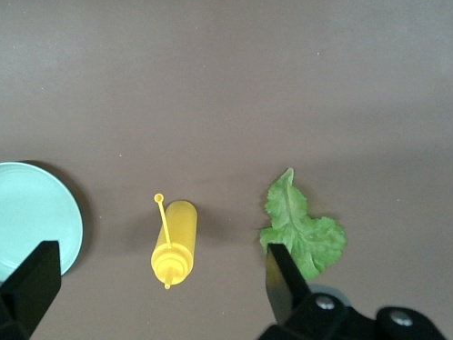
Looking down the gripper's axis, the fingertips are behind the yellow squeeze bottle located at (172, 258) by 20.9 cm.
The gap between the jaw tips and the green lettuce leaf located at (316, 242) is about 41.8 cm.
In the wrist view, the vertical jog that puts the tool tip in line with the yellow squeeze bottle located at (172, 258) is 11.3 cm down.
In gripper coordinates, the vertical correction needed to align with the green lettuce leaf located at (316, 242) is 15.5 cm down.
